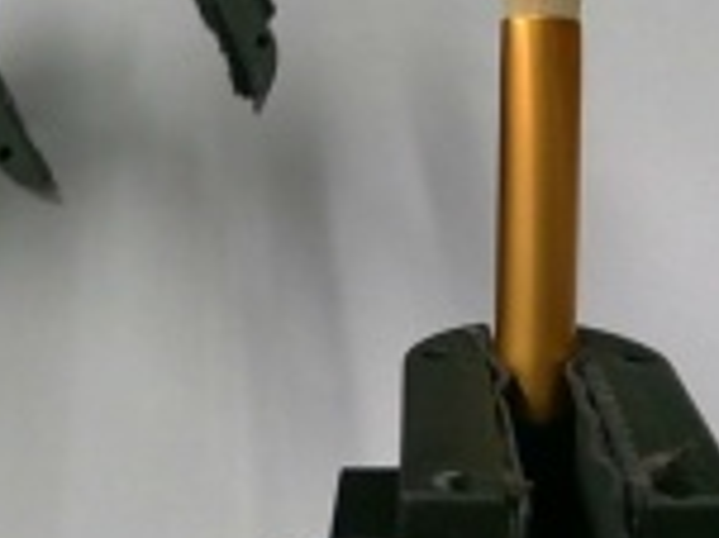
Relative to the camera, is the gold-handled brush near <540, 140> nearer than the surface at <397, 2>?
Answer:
Yes.
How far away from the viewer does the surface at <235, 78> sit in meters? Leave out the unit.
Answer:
0.250
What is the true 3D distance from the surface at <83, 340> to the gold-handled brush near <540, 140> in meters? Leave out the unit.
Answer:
0.279
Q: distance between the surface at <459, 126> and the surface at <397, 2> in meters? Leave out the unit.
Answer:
0.088
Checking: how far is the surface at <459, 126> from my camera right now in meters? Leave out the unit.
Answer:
0.377
